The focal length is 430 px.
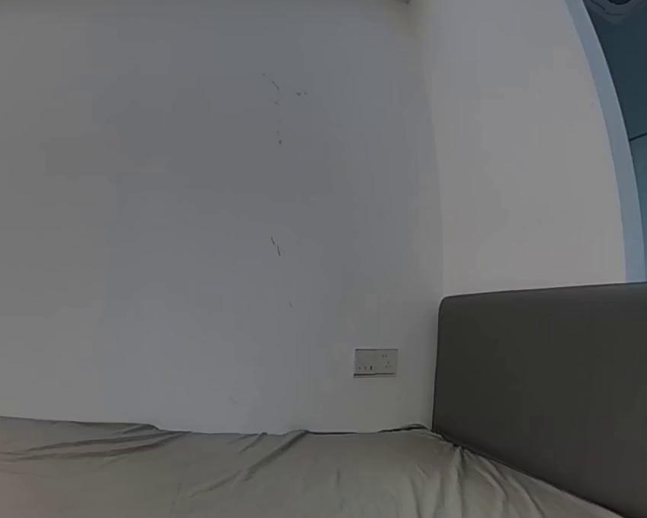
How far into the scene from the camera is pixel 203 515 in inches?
28.70

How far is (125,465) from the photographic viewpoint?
922 millimetres

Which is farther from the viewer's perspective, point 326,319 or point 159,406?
point 326,319

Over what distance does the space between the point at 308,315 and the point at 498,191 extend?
31.07 inches

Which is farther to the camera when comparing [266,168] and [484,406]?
[266,168]

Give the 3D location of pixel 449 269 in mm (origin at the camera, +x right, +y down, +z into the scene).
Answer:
(499, 29, 1693)

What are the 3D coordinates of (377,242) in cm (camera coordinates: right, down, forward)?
(20.3, -6.2, 164.8)

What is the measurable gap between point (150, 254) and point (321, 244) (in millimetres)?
603

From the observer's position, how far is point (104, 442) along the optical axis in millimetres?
1071

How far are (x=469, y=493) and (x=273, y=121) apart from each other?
1.352 metres

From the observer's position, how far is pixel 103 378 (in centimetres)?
126.5

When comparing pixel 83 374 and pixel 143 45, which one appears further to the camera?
pixel 143 45

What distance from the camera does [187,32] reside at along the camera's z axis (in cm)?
154.5

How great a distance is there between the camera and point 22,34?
4.364 feet

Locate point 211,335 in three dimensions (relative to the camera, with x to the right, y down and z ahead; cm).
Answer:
(-37.2, 25.6, 140.5)

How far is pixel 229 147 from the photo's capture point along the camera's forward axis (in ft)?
4.987

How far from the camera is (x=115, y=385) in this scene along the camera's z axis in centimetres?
127.5

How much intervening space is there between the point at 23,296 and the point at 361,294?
1.203m

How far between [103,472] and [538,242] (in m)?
1.362

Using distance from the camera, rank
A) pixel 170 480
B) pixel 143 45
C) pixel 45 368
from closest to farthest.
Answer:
pixel 170 480 → pixel 45 368 → pixel 143 45

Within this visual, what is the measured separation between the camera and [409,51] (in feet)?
6.086

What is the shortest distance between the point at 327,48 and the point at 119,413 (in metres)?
1.640

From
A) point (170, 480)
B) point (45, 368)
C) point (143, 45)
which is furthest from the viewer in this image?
point (143, 45)
